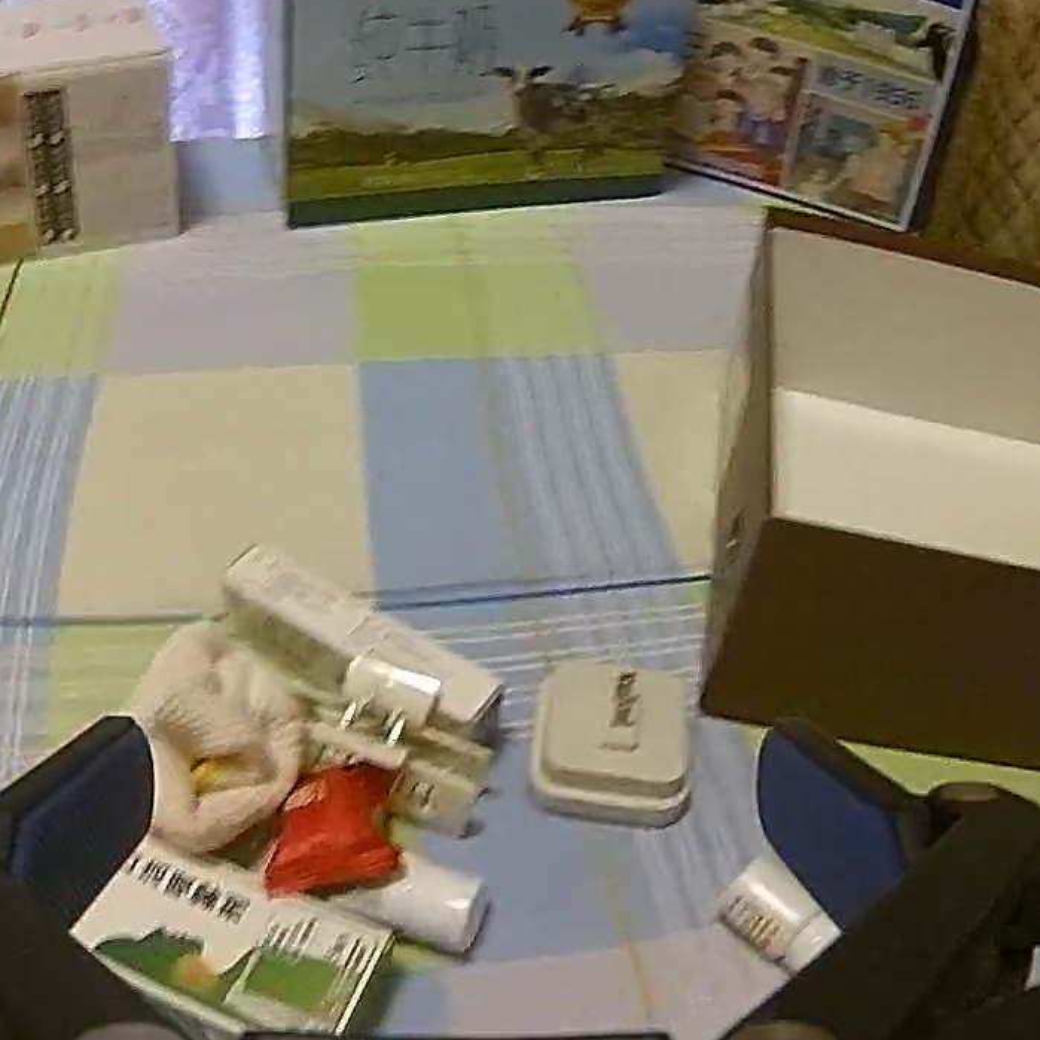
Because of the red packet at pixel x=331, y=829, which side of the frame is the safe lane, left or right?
right
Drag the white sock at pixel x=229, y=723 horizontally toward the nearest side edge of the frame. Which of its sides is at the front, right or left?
left
